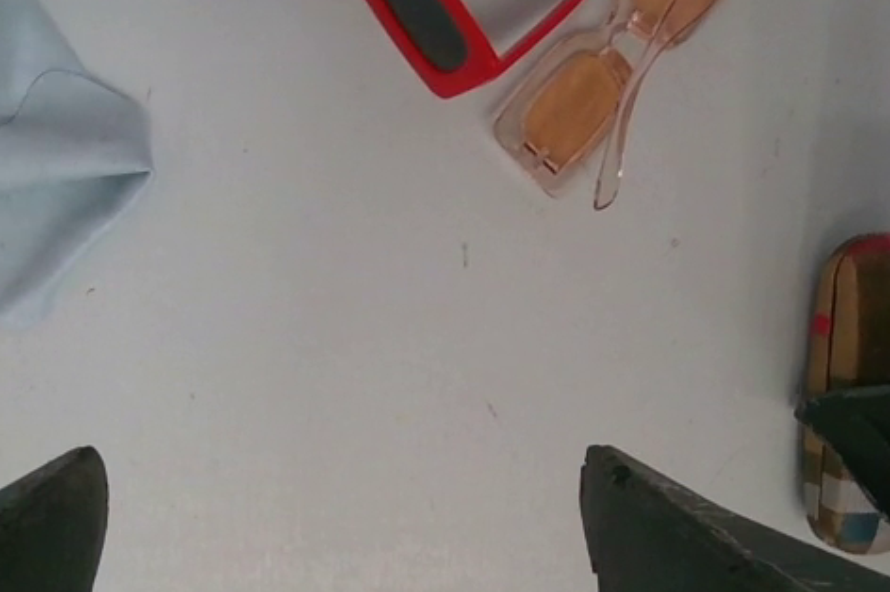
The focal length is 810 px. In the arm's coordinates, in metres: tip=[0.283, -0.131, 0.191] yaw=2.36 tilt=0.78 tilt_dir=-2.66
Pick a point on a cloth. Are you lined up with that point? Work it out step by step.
Cloth: pixel (4, 138)
Where the gripper would land if lowered vertically: (217, 347)
Gap right in the picture ≈ -0.073 m
Gap up in the picture ≈ 0.078 m
Picture right, in the arm's axes = (cos(yaw), sin(yaw)) = (cos(2.36), sin(2.36)) = (-0.710, 0.704)
Picture up, in the arm's axes = (-sin(yaw), cos(yaw)) = (-0.704, -0.710)
Move = gap right × picture right + gap up × picture up = -0.073 × (-0.710, 0.704) + 0.078 × (-0.704, -0.710) = (-0.003, -0.107) m
New position = tip + move = (0.283, -0.131) + (-0.003, -0.107) = (0.280, -0.238) m
Length of the move = √((-0.003)² + (-0.107)²) = 0.107 m
Lined up (within 0.02 m)? 0.107 ≥ 0.02, so no
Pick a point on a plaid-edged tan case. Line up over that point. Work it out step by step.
Plaid-edged tan case: pixel (883, 306)
Where the gripper would land if lowered vertically: (217, 347)
Gap right in the picture ≈ 0.304 m
Gap up in the picture ≈ 0.010 m
Picture right, in the arm's axes = (cos(yaw), sin(yaw)) = (cos(2.36), sin(2.36)) = (-0.710, 0.704)
Picture up, in the arm's axes = (-sin(yaw), cos(yaw)) = (-0.704, -0.710)
Move = gap right × picture right + gap up × picture up = 0.304 × (-0.710, 0.704) + 0.010 × (-0.704, -0.710) = (-0.223, 0.207) m
New position = tip + move = (0.283, -0.131) + (-0.223, 0.207) = (0.060, 0.076) m
Length of the move = √((-0.223)² + 0.207²) = 0.304 m
Lined up already (within 0.02 m)? 0.304 ≥ 0.02, so no
